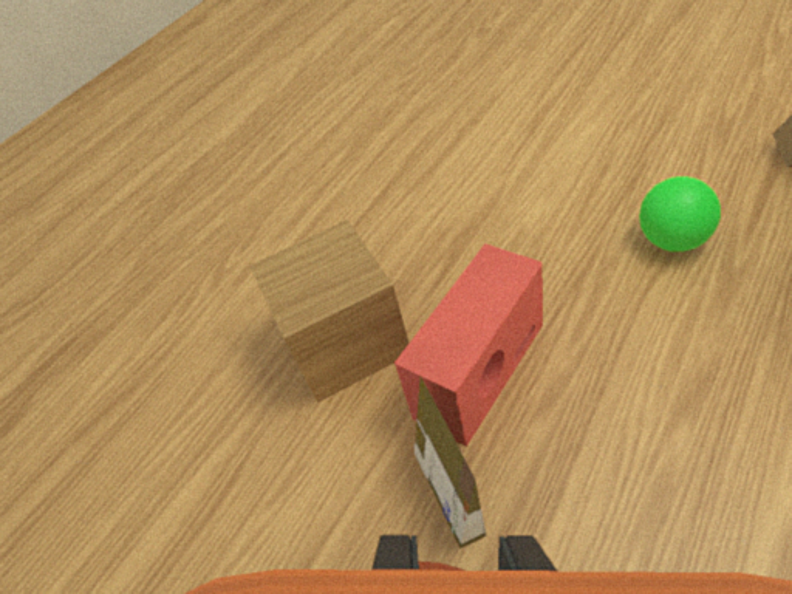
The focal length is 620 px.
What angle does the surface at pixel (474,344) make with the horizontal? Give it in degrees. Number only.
1
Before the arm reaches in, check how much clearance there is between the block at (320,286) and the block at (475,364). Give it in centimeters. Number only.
2.3
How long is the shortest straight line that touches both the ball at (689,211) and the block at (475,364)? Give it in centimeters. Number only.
7.9
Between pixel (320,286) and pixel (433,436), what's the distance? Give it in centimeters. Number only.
9.7
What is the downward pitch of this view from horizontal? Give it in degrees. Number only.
48
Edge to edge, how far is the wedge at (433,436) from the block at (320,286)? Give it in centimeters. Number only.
5.5
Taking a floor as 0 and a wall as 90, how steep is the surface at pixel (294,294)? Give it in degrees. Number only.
0
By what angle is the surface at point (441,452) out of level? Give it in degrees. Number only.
78
